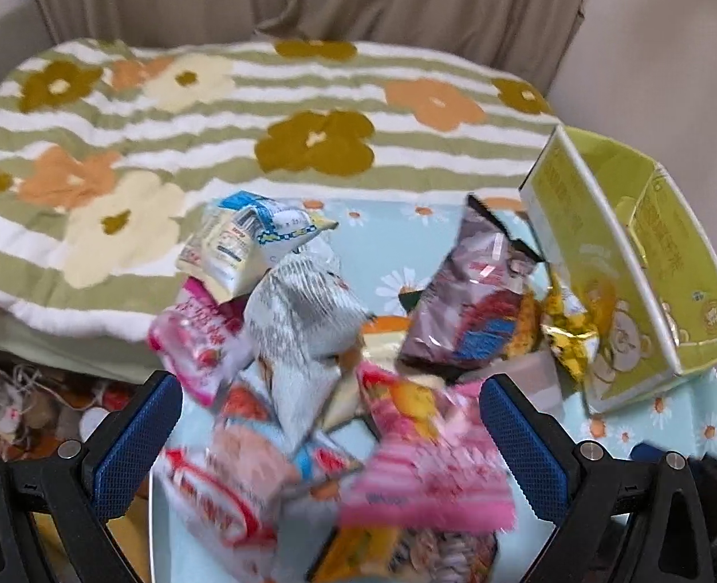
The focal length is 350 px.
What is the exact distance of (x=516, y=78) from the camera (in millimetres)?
1095

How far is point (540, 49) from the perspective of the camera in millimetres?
1060

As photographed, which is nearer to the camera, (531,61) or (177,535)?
(177,535)

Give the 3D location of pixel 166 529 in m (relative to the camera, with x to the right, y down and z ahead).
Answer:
(-0.145, 0.190, 0.199)

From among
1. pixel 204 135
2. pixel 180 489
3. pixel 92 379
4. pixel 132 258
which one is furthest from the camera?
pixel 92 379

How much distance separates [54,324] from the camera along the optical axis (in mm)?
432

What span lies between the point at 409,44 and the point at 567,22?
690 mm

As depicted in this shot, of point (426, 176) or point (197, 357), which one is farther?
point (426, 176)

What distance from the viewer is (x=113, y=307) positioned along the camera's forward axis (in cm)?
44.7

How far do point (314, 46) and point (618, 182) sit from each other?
100.3 centimetres

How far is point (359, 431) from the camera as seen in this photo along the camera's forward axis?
273 mm

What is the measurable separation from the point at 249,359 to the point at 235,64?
0.965 m

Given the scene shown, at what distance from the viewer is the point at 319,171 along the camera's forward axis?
67.6cm

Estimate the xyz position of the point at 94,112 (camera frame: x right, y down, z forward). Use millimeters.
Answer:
(-719, -489, 674)

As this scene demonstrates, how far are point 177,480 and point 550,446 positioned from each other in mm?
203

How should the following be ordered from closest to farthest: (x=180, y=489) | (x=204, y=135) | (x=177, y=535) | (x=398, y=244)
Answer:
(x=180, y=489), (x=177, y=535), (x=398, y=244), (x=204, y=135)

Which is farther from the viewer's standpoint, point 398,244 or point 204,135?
point 204,135

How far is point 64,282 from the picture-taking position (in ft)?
1.477

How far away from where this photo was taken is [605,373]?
0.905 feet

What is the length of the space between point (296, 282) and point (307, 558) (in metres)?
0.211

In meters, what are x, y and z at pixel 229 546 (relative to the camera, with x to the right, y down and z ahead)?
(-0.074, 0.157, 0.163)

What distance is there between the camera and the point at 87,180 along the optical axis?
22.14 inches

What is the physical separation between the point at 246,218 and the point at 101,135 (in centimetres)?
76.7
